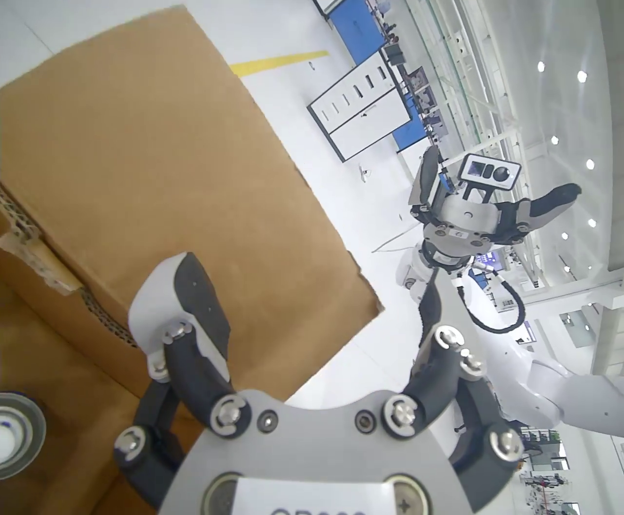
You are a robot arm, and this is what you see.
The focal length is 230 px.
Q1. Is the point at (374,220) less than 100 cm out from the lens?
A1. No.

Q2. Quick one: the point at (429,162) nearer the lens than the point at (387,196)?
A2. Yes.

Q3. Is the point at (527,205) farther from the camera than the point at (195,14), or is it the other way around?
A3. The point at (195,14).

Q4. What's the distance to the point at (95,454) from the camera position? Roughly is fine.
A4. Roughly 19 cm.

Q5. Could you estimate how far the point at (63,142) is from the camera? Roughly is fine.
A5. Roughly 12 cm.

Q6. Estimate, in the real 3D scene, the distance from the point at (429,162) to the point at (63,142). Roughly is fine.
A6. Roughly 28 cm.

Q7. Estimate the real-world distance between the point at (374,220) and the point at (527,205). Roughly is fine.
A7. Roughly 297 cm.

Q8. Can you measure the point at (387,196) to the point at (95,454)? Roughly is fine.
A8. Roughly 410 cm.

